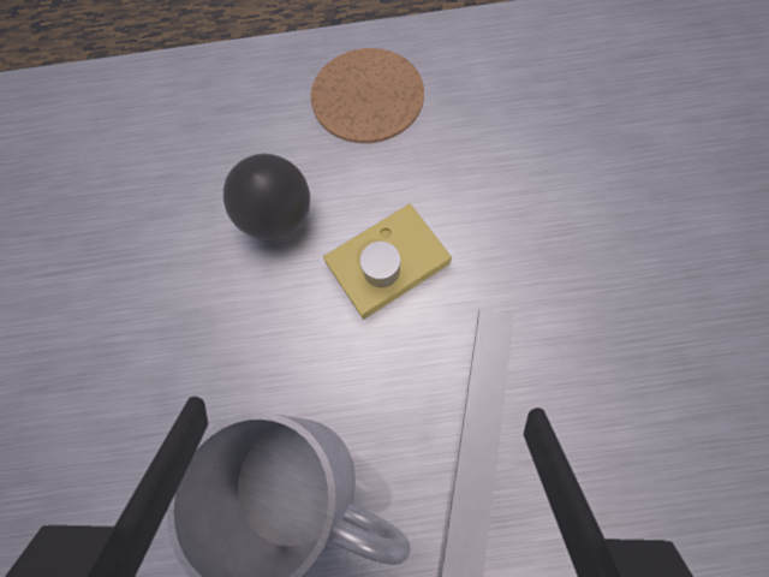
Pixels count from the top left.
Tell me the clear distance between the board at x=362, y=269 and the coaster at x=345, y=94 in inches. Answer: 2.5 inches
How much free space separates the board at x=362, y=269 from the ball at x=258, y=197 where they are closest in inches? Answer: 1.0 inches
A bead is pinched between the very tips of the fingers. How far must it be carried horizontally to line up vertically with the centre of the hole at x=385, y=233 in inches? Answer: 4.9 inches
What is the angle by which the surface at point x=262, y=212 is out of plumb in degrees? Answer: 41 deg
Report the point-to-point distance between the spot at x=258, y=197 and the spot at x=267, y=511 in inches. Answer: 7.3 inches
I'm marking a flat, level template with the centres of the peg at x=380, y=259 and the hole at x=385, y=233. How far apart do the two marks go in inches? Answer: 1.1 inches
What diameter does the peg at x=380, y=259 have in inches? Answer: 1.0 inches
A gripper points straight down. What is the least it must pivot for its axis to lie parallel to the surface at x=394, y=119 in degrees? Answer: 90 deg
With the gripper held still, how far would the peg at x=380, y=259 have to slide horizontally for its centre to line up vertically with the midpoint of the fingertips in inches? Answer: 3.9 inches
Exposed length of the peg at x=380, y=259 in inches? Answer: 0.7 inches
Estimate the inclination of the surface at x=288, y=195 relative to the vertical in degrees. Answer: 39 deg
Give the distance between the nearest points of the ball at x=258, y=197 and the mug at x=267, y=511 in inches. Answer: 4.5 inches
